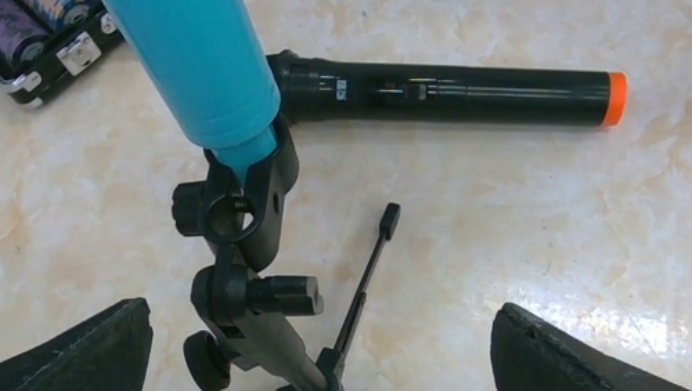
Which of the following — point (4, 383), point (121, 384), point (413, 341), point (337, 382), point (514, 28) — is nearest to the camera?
point (4, 383)

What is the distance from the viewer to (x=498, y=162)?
389mm

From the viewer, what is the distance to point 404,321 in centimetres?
34.7

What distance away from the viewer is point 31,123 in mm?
458

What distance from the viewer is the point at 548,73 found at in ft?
1.24

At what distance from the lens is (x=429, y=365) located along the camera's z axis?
33.3 centimetres

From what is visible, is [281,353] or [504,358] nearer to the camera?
[504,358]

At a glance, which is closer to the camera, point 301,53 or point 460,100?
point 460,100

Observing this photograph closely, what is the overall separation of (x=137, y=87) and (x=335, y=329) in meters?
0.25

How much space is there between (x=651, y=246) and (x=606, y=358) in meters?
0.27

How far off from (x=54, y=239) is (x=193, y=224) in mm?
277

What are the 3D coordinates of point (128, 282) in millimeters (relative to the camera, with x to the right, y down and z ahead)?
(-143, 57, 382)

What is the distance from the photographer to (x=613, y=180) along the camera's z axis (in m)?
0.37

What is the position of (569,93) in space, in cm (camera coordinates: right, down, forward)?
(13.3, -6.1, 36.9)

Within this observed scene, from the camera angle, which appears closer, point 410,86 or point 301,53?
point 410,86

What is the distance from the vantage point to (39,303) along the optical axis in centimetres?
38.3

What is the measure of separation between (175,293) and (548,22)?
1.039ft

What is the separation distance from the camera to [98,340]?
4.47 inches

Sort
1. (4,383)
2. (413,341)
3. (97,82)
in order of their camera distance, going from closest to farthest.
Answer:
(4,383) < (413,341) < (97,82)

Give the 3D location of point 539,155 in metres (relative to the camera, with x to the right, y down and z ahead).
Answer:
(0.121, -0.025, 0.387)

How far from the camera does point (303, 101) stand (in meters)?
0.39

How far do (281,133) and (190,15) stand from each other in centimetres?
5.4

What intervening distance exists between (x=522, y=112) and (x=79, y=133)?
317 millimetres
